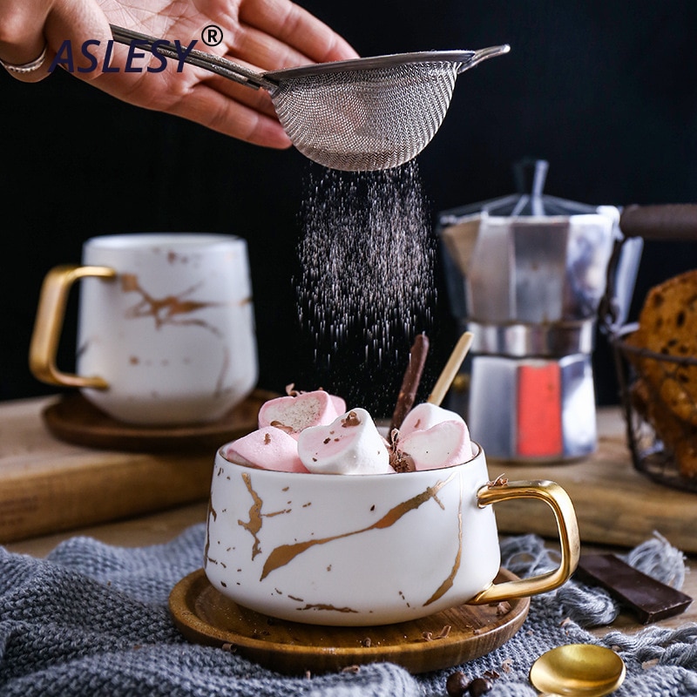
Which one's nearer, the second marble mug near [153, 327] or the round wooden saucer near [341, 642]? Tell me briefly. Looks like the round wooden saucer.
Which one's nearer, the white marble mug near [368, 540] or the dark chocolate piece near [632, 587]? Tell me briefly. Looks like the white marble mug.
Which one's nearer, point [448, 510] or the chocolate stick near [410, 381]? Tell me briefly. Looks like point [448, 510].
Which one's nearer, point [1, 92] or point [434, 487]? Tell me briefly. Looks like point [434, 487].
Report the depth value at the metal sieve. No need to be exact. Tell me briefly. Roughly 0.60 meters.
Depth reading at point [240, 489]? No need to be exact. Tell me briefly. Approximately 0.54 meters.
